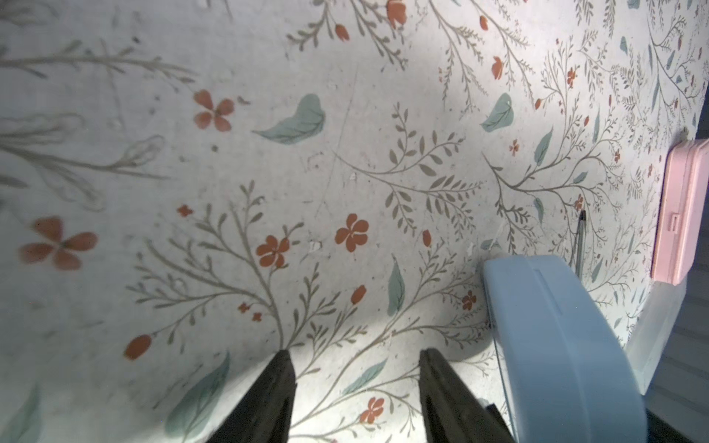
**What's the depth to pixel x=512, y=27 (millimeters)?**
148 millimetres

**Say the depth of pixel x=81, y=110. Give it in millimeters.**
65 millimetres

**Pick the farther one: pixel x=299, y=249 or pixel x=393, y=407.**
Pixel x=393, y=407

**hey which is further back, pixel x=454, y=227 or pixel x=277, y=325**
Pixel x=454, y=227

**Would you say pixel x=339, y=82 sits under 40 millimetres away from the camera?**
No

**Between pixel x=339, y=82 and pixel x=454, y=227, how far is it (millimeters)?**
98 millimetres

